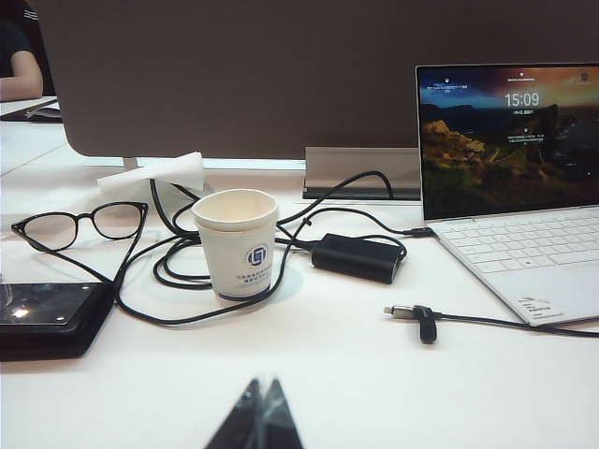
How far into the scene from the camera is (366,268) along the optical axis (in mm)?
438

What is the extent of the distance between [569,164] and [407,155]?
22.7 cm

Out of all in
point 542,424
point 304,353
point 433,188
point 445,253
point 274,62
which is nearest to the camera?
point 542,424

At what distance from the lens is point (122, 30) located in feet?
2.190

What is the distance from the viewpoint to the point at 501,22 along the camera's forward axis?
0.638m

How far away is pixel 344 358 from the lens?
339mm

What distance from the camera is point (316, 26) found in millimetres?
652

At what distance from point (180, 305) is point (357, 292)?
0.170 m

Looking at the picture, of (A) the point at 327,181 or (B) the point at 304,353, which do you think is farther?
(A) the point at 327,181

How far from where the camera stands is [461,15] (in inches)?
25.06

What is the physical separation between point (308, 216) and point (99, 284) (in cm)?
28.1

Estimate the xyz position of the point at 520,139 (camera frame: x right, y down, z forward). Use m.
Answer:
(0.284, -0.114, 0.569)

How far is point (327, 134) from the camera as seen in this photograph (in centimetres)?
72.5

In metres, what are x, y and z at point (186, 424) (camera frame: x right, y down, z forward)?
(-0.080, 0.133, 0.285)

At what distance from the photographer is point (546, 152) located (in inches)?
22.70

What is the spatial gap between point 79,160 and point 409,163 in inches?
24.14

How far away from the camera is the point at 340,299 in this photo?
1.343 feet

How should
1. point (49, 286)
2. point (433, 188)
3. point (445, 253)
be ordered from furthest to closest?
point (433, 188)
point (445, 253)
point (49, 286)

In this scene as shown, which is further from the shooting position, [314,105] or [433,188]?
[314,105]

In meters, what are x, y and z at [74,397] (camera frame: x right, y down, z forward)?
(-0.166, 0.122, 0.304)

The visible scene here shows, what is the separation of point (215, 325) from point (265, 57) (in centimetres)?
46.5

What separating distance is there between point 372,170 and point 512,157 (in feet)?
0.701

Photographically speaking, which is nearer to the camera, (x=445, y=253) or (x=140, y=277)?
(x=140, y=277)
